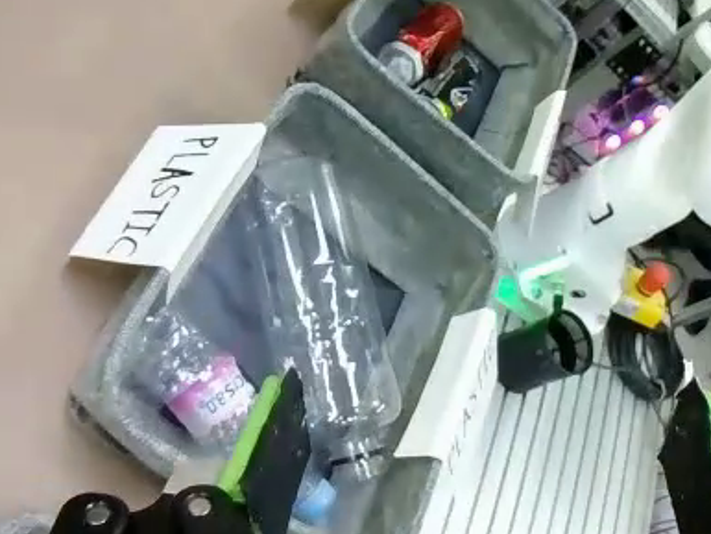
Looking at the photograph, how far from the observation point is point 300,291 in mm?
516

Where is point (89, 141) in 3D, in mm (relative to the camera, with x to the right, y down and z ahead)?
(-205, -93, 481)

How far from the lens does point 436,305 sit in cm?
57.1

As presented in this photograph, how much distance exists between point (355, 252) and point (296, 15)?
0.853 ft

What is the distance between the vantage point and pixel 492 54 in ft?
2.526

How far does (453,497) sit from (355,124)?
42.9 cm

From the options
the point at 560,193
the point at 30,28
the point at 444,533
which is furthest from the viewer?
the point at 560,193

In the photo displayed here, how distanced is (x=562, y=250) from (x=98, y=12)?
0.592 m

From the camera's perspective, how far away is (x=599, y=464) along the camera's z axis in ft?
2.774

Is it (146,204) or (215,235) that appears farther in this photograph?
(215,235)

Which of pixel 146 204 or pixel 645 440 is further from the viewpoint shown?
pixel 645 440

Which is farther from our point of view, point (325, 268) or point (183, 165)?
point (325, 268)

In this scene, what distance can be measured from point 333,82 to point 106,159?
0.201m

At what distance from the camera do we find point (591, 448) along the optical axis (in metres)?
0.849

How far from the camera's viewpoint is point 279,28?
24.53 inches

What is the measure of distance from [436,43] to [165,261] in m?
0.443

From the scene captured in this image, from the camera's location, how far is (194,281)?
0.474m

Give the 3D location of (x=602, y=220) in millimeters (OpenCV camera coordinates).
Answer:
(292, -54, 756)

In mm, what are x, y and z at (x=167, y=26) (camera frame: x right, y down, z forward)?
(-171, -209, 554)

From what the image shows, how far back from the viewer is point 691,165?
2.092 ft

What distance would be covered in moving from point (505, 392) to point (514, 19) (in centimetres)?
45.4

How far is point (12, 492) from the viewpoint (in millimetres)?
371

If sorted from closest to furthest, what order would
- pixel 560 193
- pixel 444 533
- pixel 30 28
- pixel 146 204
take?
pixel 146 204
pixel 30 28
pixel 444 533
pixel 560 193
